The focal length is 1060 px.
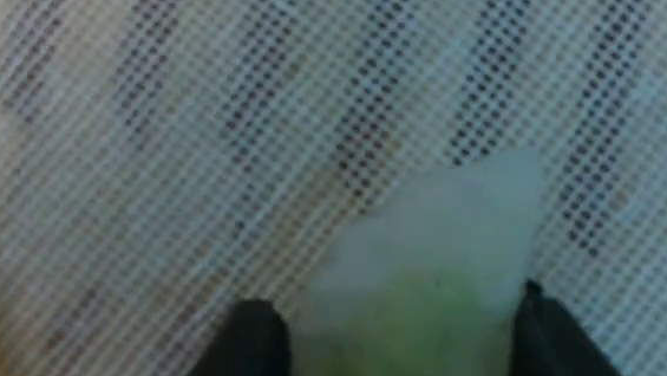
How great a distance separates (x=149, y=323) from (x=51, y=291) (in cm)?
1.1

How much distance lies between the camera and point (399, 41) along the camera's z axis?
0.121m

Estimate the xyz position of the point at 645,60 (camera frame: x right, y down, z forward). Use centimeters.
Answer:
(3.6, -1.4, 12.0)

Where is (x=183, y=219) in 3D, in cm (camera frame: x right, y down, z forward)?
(-1.7, 0.3, 12.0)

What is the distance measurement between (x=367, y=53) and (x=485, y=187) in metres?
0.020

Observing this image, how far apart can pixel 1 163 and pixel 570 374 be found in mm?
66

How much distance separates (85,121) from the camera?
121 mm

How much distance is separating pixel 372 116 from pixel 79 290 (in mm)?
38

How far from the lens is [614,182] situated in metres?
0.119

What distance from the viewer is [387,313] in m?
0.118

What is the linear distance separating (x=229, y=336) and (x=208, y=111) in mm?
28

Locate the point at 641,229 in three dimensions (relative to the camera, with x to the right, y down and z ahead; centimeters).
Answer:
(3.4, 0.5, 11.8)

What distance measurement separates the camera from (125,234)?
12.0 centimetres

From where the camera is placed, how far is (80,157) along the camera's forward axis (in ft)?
0.396

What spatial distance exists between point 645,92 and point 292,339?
4.8cm

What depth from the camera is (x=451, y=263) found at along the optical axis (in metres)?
0.118

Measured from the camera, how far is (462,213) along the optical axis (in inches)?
4.67

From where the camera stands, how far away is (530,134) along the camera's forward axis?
119 mm
